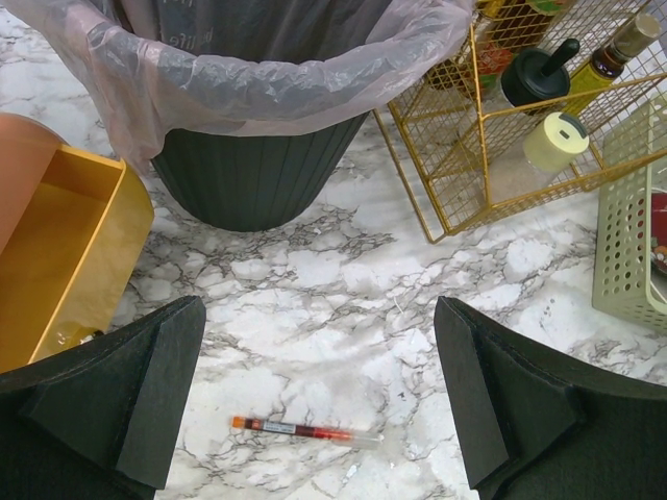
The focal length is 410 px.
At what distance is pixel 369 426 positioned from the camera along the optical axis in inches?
16.00

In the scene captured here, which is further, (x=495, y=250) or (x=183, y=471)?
(x=495, y=250)

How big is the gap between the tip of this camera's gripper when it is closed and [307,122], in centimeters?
9.0

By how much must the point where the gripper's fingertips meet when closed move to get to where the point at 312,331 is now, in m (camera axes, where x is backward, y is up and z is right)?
(-0.272, -0.060, -0.019)

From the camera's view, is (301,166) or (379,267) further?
(379,267)

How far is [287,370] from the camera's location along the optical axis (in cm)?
40.5

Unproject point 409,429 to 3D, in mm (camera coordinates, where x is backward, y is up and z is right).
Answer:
(-414, -178, 73)

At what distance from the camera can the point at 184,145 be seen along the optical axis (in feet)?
0.83

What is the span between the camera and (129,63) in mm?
166

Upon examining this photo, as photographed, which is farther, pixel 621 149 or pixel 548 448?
pixel 621 149

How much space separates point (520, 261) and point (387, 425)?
0.837 ft

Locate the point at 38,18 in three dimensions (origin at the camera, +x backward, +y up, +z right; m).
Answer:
(-0.167, 0.098, -0.123)

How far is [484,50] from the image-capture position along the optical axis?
0.43 m

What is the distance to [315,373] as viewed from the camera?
0.41 m

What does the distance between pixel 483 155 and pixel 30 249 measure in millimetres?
363

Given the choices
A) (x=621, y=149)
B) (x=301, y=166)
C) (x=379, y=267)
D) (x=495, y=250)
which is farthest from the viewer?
(x=621, y=149)

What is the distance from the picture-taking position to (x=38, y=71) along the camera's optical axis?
1.428 ft

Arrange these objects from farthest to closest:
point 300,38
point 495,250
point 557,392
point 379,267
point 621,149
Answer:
point 621,149 > point 495,250 > point 379,267 > point 300,38 > point 557,392

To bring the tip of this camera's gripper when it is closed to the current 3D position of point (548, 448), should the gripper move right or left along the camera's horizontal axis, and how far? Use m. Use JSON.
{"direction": "right", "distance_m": 0.044}

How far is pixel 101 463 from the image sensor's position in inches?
3.33

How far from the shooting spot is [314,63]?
0.574 feet

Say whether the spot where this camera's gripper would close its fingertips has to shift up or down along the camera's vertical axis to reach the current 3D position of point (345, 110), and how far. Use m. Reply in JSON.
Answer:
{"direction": "up", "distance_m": 0.085}

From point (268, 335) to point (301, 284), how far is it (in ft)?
0.21

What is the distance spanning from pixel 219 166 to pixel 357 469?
1.014 ft

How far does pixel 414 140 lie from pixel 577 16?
0.666 feet

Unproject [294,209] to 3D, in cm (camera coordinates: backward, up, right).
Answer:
(-40.7, 4.5, -4.2)

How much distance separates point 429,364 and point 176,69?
1.222ft
